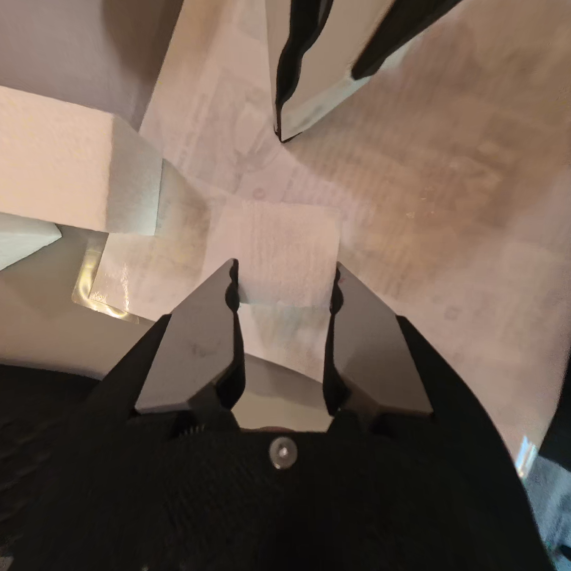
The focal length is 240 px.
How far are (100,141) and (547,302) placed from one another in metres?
0.275

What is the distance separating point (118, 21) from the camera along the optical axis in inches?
5.31

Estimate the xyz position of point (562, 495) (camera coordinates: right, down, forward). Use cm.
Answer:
(145.4, 110.1, 125.9)

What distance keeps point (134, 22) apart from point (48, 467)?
10.67 inches

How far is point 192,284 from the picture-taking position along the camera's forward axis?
162 millimetres

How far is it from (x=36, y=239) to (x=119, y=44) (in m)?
0.120

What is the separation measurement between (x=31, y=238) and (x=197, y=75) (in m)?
0.133

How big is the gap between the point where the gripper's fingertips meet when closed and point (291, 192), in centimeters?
4.7

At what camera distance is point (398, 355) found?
0.076 metres

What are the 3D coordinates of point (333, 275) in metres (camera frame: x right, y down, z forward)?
(0.024, -0.005, 0.118)

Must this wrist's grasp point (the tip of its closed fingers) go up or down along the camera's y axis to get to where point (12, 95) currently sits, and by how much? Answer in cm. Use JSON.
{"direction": "up", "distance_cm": 6.0}

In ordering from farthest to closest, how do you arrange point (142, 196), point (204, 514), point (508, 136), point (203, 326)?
point (508, 136) > point (142, 196) > point (203, 326) > point (204, 514)

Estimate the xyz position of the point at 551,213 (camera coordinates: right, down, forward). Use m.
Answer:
(0.174, -0.047, 0.157)

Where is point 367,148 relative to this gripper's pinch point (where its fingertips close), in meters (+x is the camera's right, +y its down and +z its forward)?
(0.053, -0.074, 0.003)

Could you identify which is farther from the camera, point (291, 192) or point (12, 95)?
point (291, 192)

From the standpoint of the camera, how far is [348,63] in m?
0.089

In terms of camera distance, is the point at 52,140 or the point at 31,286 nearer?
the point at 52,140

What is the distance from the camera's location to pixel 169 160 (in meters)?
0.149

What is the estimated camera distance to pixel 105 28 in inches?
5.31

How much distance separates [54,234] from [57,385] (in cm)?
9.5

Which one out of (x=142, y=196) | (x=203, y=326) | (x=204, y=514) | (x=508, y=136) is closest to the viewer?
(x=204, y=514)

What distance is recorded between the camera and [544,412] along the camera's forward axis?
0.581 feet

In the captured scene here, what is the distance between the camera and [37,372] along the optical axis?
15.6 cm

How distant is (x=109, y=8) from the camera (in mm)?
134

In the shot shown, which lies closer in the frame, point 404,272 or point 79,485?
point 79,485

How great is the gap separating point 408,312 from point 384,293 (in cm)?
2.1

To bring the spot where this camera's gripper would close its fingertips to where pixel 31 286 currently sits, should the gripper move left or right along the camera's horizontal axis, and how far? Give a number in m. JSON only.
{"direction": "left", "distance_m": 0.161}
